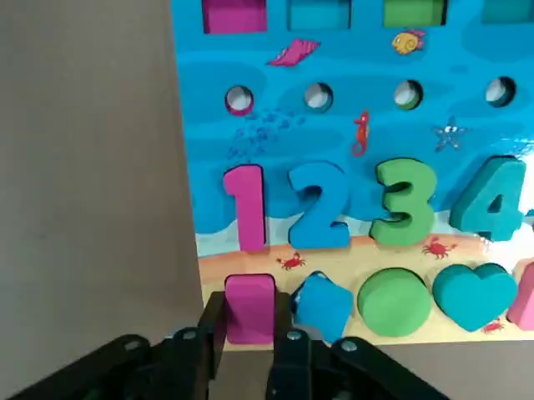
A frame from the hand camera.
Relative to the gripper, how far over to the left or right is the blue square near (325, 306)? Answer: It's 33 mm to the right.
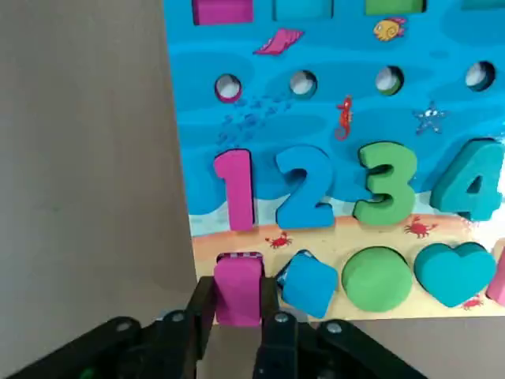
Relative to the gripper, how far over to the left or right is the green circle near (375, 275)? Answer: It's 71 mm to the right.
